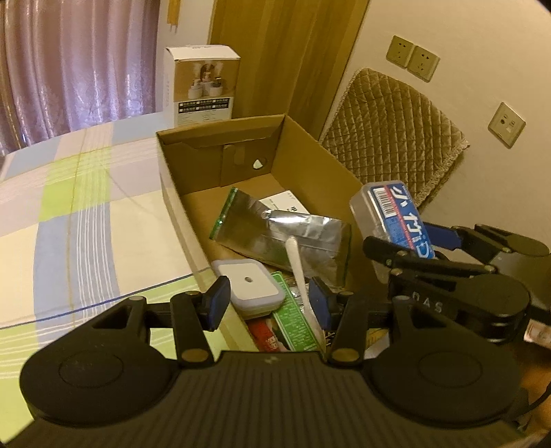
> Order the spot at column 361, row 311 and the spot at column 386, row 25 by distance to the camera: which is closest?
The spot at column 361, row 311.
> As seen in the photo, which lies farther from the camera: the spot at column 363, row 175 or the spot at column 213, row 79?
The spot at column 363, row 175.
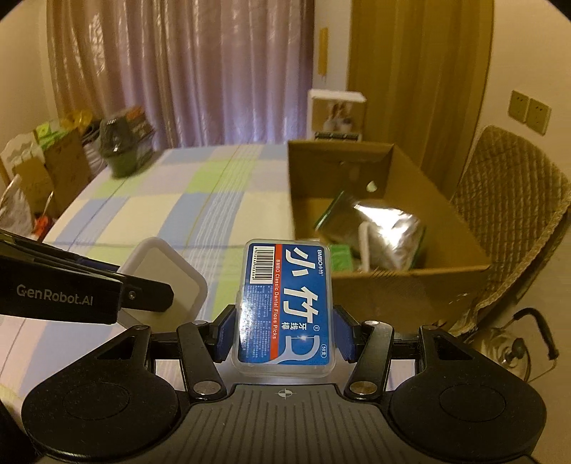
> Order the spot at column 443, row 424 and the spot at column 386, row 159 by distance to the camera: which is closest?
The spot at column 443, row 424.
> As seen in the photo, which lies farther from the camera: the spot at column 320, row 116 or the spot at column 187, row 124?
The spot at column 187, row 124.
